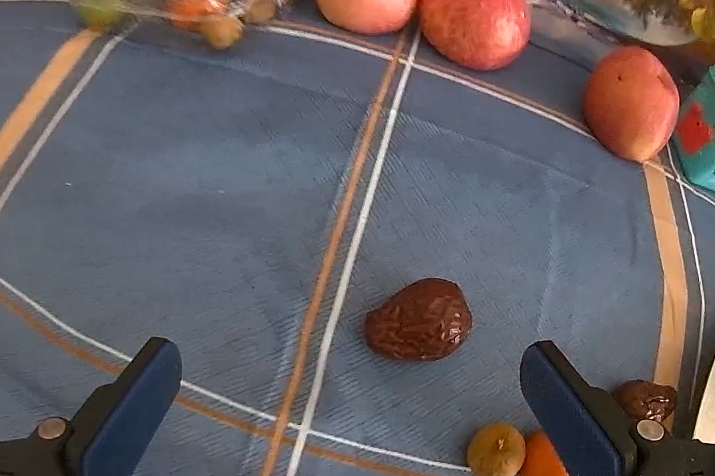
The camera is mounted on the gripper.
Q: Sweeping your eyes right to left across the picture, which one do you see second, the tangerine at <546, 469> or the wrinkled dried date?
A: the wrinkled dried date
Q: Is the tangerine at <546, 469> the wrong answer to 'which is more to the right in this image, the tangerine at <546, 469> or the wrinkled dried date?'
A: no
